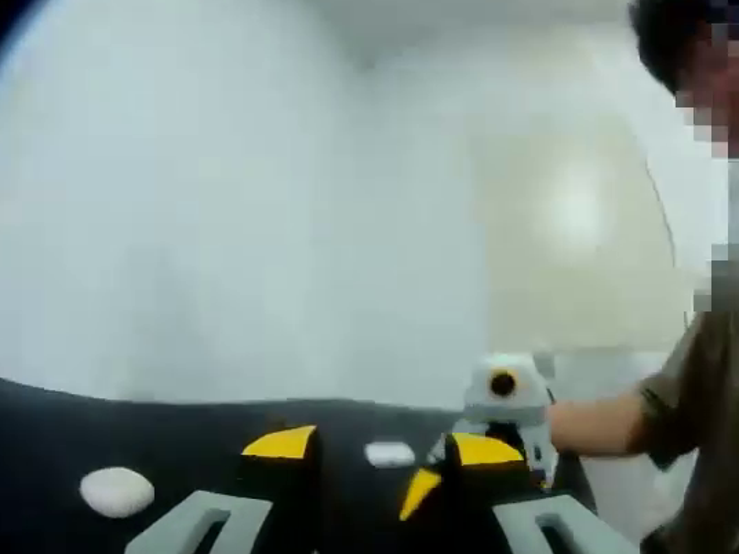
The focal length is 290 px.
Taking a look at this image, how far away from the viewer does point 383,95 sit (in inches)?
43.87

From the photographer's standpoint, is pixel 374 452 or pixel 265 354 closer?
pixel 374 452

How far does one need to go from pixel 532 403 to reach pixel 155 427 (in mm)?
471

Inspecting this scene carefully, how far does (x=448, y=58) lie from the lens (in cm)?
98.8

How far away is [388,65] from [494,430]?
1505 millimetres

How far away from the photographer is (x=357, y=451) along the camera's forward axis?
34.9cm

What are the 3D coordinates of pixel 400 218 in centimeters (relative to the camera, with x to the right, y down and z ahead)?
(9.9, -19.0, 93.0)

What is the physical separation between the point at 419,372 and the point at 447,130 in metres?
0.813

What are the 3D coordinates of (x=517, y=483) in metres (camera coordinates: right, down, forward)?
(0.040, 0.056, 0.057)

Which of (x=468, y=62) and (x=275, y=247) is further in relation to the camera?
(x=468, y=62)

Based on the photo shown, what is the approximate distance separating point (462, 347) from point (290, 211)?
0.629 metres

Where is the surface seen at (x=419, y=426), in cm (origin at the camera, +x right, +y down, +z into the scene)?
(9.7, 29.2, 51.4)

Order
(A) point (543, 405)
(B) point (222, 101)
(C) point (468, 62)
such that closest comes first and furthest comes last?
(A) point (543, 405)
(B) point (222, 101)
(C) point (468, 62)

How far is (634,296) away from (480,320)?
0.444m

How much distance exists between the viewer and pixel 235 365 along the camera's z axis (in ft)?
2.074

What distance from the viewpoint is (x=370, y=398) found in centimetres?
83.4

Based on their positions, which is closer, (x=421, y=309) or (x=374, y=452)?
(x=374, y=452)

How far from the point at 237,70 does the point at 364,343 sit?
0.951m

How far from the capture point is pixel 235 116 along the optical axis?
66.8 cm

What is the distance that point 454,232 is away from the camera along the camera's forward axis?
0.827 meters

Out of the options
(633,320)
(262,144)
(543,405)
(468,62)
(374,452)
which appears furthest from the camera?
(468,62)

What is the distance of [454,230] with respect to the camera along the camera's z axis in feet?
2.717

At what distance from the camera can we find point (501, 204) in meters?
0.768
